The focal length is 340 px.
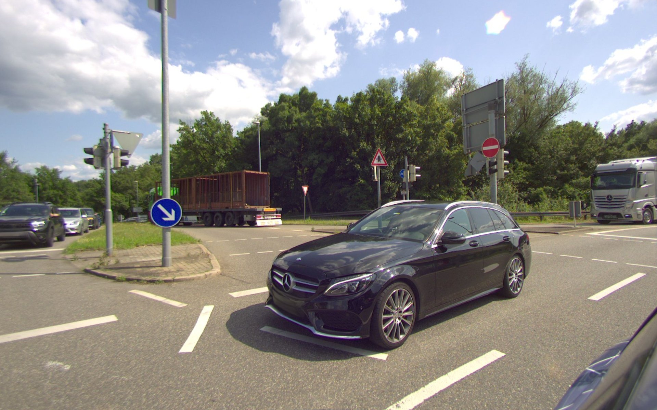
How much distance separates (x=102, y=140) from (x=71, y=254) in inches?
138

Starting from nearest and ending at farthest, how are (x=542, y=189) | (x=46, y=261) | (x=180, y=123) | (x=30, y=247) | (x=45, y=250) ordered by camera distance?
(x=46, y=261)
(x=45, y=250)
(x=30, y=247)
(x=180, y=123)
(x=542, y=189)

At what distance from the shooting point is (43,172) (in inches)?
3009

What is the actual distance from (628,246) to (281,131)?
2680cm

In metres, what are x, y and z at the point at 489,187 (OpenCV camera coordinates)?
(16.61, -1.32, 34.08)

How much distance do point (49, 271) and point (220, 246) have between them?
4.63 metres

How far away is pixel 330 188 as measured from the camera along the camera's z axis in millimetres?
33579

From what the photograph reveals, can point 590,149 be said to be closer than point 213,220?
No

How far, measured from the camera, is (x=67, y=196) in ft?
257

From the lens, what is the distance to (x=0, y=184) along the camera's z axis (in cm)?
5878

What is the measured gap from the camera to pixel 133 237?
41.7 feet

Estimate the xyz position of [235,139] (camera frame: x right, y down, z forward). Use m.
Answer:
(-9.46, -6.32, 36.24)

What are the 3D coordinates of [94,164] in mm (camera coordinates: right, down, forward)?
(-6142, -938, 9097)

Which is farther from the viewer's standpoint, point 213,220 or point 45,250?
point 213,220

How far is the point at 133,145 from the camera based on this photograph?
9935 mm

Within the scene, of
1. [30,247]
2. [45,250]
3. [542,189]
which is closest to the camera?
[45,250]

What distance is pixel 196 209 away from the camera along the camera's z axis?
26700mm

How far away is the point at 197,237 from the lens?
14.6 metres

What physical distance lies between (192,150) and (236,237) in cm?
2307

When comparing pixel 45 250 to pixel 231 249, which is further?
pixel 45 250

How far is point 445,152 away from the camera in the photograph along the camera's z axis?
1144 inches

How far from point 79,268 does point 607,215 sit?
86.3 feet

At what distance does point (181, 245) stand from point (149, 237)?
1.49 m
